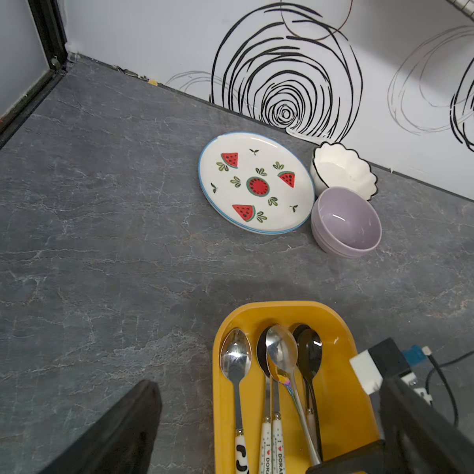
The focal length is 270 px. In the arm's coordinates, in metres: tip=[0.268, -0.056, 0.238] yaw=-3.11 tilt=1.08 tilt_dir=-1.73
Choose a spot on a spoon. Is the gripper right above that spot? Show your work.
Spoon: at (236, 348)
Spot straight below the gripper: (193, 412)
Offset right in the picture ~ 0.037 m
Offset up in the picture ~ 0.059 m
Picture right, in the arm's axes = (cos(yaw), sin(yaw)) = (cos(-3.11), sin(-3.11)) = (-1.000, -0.032)
Picture up, in the arm's axes = (-sin(yaw), cos(yaw)) = (0.032, -1.000)
Move = offset right * picture right + offset up * picture up = 0.037 * (-1.000, -0.032) + 0.059 * (0.032, -1.000) = (-0.035, -0.060) m
Goal = tip + move = (0.268, -0.056) + (-0.035, -0.060) = (0.233, -0.116) m
Distance to move = sqrt((-0.035)**2 + (-0.060)**2) = 0.069 m
Lined up (within 0.02 m)? 0.069 >= 0.02, so no
